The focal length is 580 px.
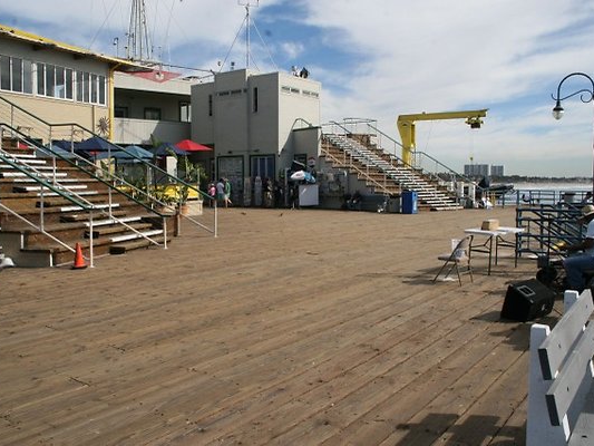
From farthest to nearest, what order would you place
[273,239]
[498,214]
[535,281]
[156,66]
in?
1. [156,66]
2. [498,214]
3. [273,239]
4. [535,281]

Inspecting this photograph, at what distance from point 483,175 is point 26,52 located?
1000 inches

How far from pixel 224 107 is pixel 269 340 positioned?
28979 millimetres

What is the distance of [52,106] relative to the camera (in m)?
23.4

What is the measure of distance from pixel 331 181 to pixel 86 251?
66.2 feet

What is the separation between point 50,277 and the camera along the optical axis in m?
9.16

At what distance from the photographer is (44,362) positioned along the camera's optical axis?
499cm

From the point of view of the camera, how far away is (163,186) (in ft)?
63.7

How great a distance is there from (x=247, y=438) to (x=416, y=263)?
767 centimetres

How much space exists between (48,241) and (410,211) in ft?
60.5

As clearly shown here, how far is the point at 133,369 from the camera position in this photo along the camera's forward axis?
4.85m

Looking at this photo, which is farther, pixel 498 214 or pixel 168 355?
pixel 498 214

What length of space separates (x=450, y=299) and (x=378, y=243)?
6411mm

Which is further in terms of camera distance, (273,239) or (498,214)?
(498,214)

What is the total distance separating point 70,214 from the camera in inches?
475

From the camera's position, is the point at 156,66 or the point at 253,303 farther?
the point at 156,66

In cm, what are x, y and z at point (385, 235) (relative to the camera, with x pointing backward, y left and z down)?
(-1614, -242, 35)

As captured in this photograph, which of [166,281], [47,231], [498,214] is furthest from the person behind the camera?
[498,214]

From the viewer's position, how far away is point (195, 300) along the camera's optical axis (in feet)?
24.7

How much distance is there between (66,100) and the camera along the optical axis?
78.5ft

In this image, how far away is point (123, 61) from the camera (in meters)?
25.9

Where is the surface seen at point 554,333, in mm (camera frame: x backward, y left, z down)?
(-2828, -1231, 531)

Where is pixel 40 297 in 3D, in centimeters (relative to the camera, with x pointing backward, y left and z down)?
(-764, 339, 98)
